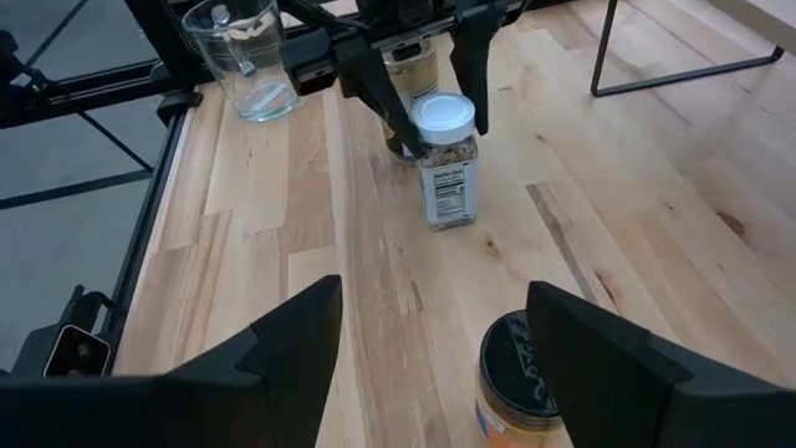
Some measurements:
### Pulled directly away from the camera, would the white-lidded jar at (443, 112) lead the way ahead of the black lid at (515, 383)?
Yes

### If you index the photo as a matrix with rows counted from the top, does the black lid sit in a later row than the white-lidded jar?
Yes

